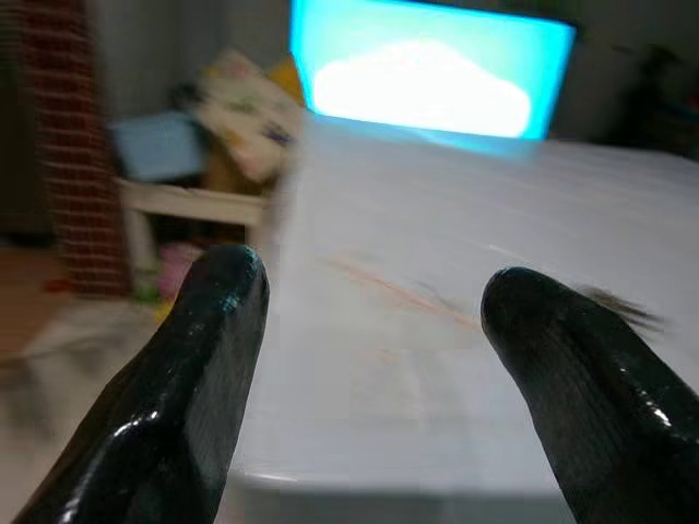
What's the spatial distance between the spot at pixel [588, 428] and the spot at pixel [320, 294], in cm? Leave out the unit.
22.5
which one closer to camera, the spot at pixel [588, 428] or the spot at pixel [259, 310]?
spot at pixel [588, 428]
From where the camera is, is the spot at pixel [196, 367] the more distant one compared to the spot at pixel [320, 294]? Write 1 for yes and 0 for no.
0
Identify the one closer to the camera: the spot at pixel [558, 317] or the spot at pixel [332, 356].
spot at pixel [558, 317]
